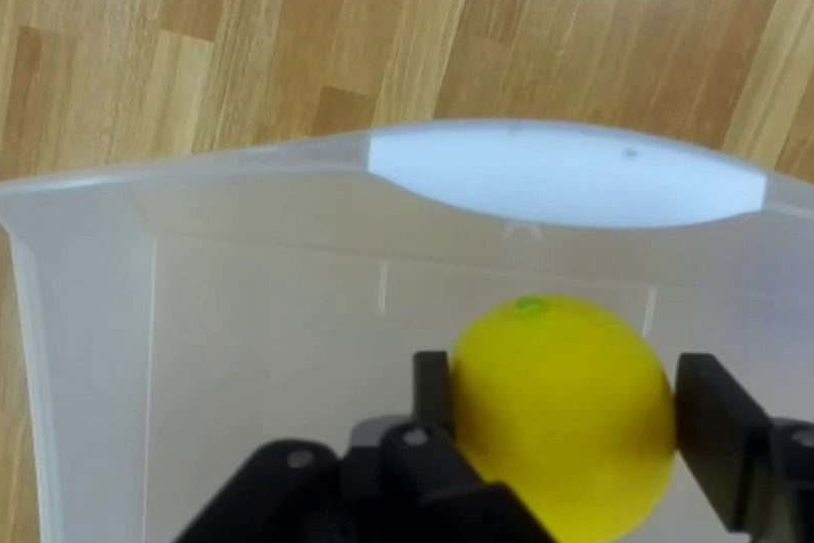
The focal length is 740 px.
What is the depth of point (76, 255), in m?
0.181
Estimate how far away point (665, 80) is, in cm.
34.7
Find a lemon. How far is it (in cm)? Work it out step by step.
Pixel: (561, 397)
Endpoints: (469, 326), (662, 494)
Apparent size = √((662 - 469)² + (494 - 326)²) = 256 px
Real size ≈ 5.5 cm
Depth = focal length · real size / apparent size = 740 · 5.5 / 256 = 15.9 cm
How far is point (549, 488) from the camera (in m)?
0.150
